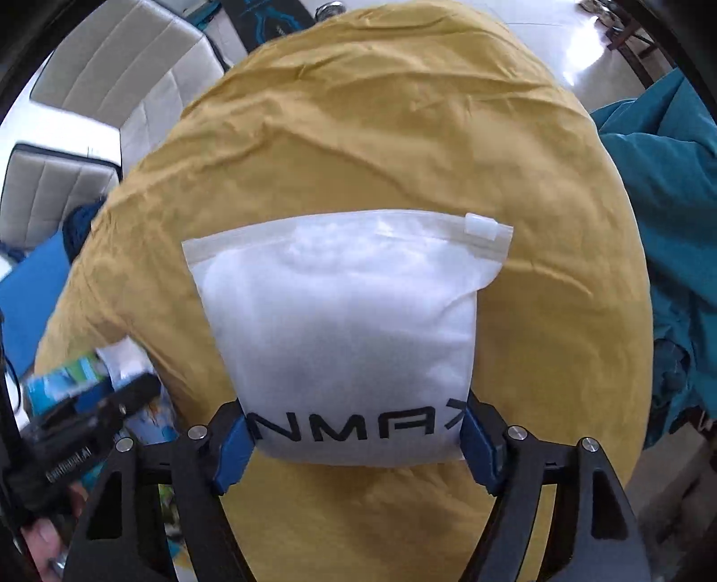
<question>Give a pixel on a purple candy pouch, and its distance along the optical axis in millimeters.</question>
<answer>I can't spot any purple candy pouch.</answer>
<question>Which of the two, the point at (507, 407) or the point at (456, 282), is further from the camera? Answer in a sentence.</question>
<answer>In terms of distance to the camera, between the point at (507, 407) and the point at (456, 282) the larger belongs to the point at (507, 407).</answer>
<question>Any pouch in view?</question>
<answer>Yes</answer>
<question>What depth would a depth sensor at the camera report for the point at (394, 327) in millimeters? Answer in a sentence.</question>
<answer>The distance from the camera to the point at (394, 327) is 79 mm.</answer>
